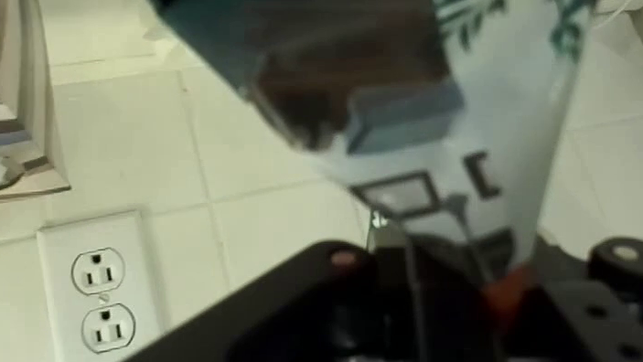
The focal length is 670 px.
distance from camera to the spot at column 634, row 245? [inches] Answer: That's 4.9 inches.
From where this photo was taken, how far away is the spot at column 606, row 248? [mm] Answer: It's about 126 millimetres away.
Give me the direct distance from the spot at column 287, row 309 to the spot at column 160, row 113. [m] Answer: 0.408 metres or so.
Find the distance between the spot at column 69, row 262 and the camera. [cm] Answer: The spot at column 69, row 262 sits about 44.9 centimetres away.
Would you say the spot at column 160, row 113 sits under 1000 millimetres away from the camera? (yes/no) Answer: Yes.
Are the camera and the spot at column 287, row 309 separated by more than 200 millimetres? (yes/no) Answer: No.
